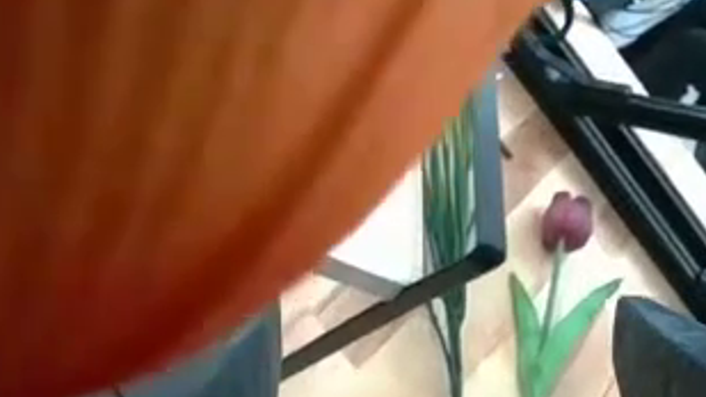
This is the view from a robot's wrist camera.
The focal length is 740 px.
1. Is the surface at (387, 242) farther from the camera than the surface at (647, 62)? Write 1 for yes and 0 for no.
0
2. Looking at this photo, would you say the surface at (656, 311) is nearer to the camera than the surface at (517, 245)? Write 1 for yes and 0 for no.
1
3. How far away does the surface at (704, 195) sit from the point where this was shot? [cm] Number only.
69.0
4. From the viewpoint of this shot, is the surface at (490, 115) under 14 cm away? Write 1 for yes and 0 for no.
0
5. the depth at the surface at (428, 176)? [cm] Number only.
24.6
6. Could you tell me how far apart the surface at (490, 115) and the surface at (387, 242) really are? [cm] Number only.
5.2
